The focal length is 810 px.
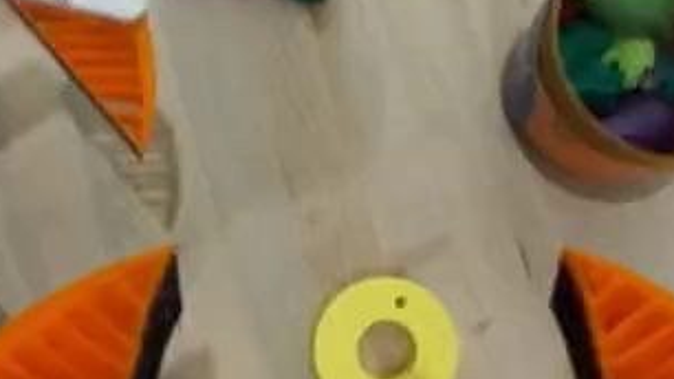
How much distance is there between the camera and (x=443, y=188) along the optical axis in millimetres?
522

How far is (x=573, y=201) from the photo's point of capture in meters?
0.537

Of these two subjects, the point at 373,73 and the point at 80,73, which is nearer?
the point at 80,73

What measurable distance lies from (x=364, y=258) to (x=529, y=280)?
0.362ft

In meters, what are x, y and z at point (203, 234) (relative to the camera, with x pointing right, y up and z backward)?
(-0.080, -0.028, -0.486)

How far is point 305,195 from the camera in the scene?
1.650 feet

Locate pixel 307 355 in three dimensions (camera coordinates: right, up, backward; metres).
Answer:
(-0.018, -0.101, -0.482)

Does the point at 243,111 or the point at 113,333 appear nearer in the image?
the point at 113,333

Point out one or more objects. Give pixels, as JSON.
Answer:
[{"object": "yellow ring", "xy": [386, 351]}]

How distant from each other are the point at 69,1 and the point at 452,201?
0.920 feet

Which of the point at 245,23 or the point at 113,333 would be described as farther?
the point at 245,23

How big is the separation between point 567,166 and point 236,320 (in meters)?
0.229

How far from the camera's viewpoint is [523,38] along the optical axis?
503mm

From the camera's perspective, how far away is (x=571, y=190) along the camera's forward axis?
53.9 cm

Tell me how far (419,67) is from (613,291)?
15.33 inches

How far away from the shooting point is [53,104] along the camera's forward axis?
48.6 cm

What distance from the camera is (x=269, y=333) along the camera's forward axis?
0.480m

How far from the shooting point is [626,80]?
0.510m
